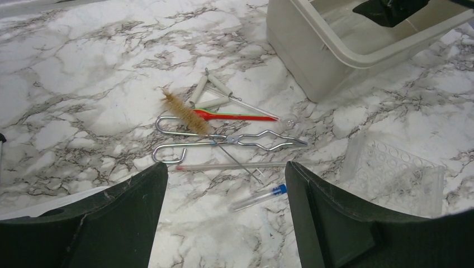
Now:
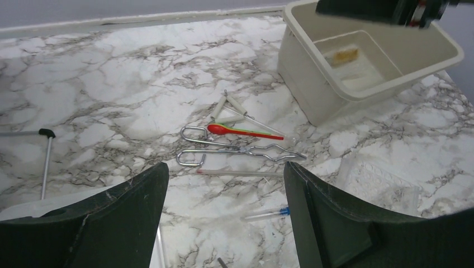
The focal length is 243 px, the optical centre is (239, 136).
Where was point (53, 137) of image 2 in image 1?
[4, 140]
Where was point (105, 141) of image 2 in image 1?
[67, 141]
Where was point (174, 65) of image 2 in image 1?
[144, 44]
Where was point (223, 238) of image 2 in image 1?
[211, 245]
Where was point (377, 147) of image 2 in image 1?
[390, 121]
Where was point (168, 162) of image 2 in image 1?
[142, 159]
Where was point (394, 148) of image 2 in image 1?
[411, 121]
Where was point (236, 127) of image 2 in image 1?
[221, 111]
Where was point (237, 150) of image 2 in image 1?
[224, 140]
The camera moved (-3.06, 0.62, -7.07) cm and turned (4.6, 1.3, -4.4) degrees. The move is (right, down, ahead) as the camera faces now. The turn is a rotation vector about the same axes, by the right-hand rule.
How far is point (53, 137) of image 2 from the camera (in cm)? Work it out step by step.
Match in image 1: (4, 140)
Lens distortion: small
With the camera's turn undone = (4, 140) rotated by (-4.6, -1.3, 4.4) degrees = (-8, 141)
Shift in x = -8 - 53 = -61 px
Pixels from centre = -8 - 239 = -247 px
Depth = (focal length * move right - pixels from centre * move ahead) / shift = (243 * (-3.06) - (-247) * (-7.07)) / (-61) = (-743.58 - 1746.29) / (-61) = -2489.87 / (-61) = 40.8 cm
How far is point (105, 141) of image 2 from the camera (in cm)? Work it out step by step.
Match in image 1: (67, 141)
Lens distortion: small
With the camera's turn undone = (67, 141) rotated by (-4.6, -1.3, 4.4) degrees = (57, 147)
Shift in x = 57 - 105 = -48 px
Pixels from centre = 57 - 239 = -182 px
Depth = (focal length * move right - pixels from centre * move ahead) / shift = (243 * (-3.06) - (-182) * (-7.07)) / (-48) = (-743.58 - 1286.74) / (-48) = -2030.32 / (-48) = 42.3 cm
